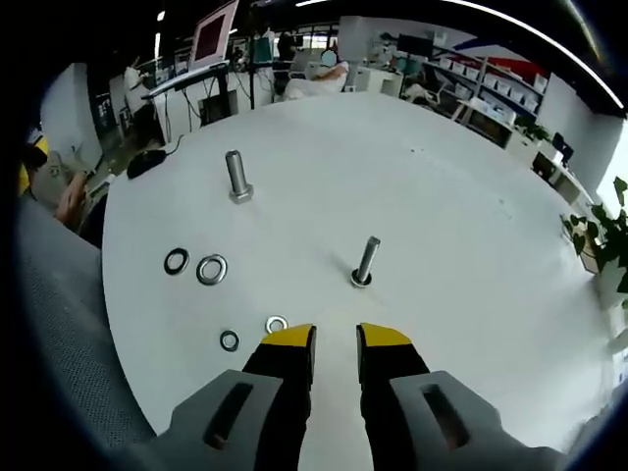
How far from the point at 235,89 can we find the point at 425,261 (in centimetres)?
222.3

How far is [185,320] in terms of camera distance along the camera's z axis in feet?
0.482

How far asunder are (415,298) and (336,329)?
82 millimetres

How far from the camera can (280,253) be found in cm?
20.5

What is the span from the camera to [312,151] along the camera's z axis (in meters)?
0.349

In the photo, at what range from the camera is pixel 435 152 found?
408mm

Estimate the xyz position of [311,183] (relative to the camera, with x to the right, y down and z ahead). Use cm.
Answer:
(-2.4, -7.1, 28.6)

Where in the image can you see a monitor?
(218, 29)

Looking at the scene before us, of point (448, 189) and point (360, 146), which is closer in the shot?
point (448, 189)

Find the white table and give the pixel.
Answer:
(472, 195)

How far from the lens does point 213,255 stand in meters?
0.195

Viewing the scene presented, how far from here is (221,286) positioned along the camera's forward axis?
17.6 centimetres

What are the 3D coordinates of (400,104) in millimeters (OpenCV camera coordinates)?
(303, -544, 720)

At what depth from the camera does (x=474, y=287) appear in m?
0.190

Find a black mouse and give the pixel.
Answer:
[146,162]

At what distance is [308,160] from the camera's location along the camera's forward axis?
328 mm

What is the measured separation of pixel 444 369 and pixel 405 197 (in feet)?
0.742

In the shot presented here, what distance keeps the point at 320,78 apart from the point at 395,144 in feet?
6.663

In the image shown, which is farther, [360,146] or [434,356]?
[360,146]

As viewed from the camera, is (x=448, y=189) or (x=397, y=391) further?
(x=448, y=189)
